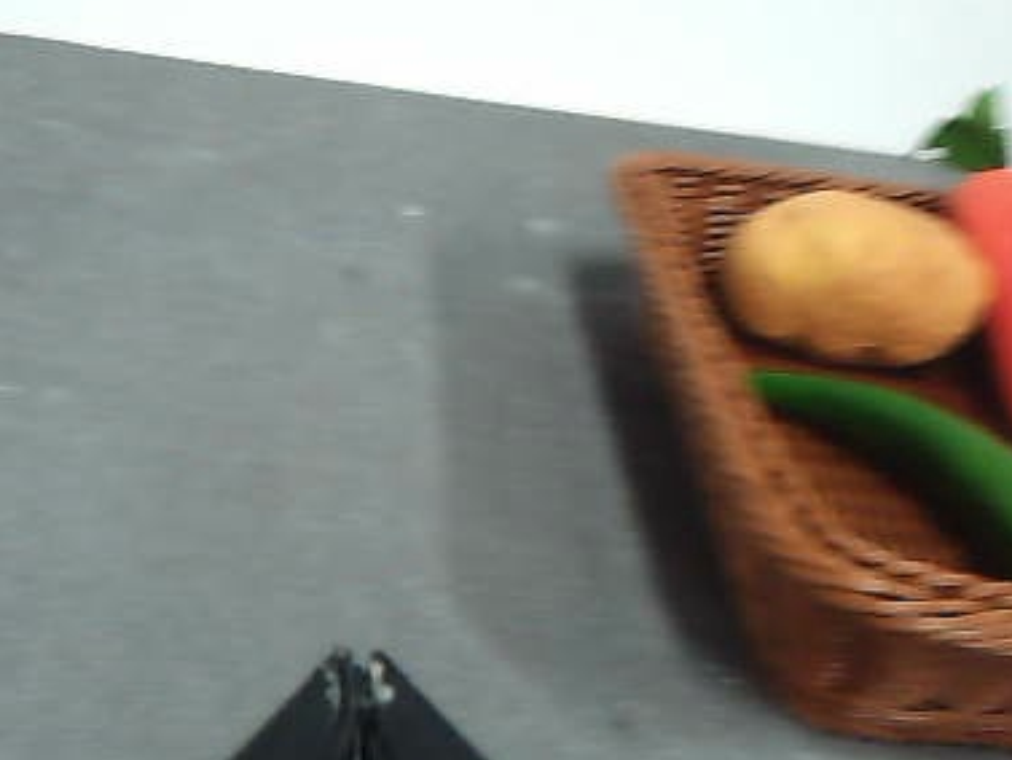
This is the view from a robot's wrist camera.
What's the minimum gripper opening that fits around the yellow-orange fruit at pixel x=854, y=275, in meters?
roughly 0.062 m
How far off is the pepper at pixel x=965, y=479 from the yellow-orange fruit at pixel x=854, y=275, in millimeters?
roughly 102 mm
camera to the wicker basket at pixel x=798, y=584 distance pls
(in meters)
roughly 0.272 m
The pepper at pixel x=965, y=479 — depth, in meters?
roughly 0.362 m
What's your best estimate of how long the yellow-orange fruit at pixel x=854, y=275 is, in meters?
roughly 0.095 m
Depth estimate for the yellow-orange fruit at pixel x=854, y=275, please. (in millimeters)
roughly 436 mm
